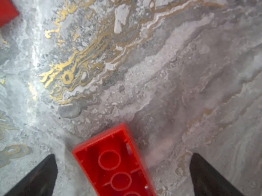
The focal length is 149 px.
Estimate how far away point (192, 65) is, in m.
0.100
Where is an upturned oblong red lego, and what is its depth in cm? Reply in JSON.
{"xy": [117, 173], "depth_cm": 8.9}
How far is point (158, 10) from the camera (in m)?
0.091
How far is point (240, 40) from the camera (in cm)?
9.9
